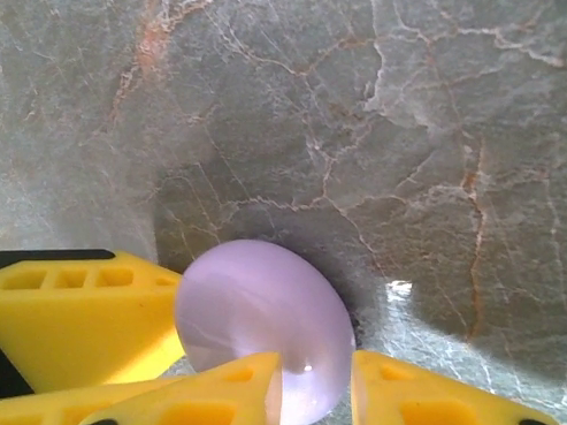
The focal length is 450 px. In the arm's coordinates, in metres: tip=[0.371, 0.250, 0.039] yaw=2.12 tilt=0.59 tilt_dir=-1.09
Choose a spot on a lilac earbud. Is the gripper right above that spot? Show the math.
Lilac earbud: pixel (250, 297)
Where the gripper would land: (322, 363)
Gap right in the picture ≈ -0.018 m
Gap up in the picture ≈ 0.011 m
Picture right, in the arm's axes = (cos(yaw), sin(yaw)) = (cos(2.12), sin(2.12)) = (-0.522, 0.853)
Picture up, in the arm's axes = (-sin(yaw), cos(yaw)) = (-0.853, -0.522)
Move = gap right × picture right + gap up × picture up = -0.018 × (-0.522, 0.853) + 0.011 × (-0.853, -0.522) = (0.000, -0.021) m
Target = tip + move = (0.371, 0.250) + (0.000, -0.021) = (0.371, 0.229) m
Length of the move = √(0.000² + (-0.021)²) = 0.021 m
Lined up (within 0.02 m)? 0.021 ≥ 0.02, so no
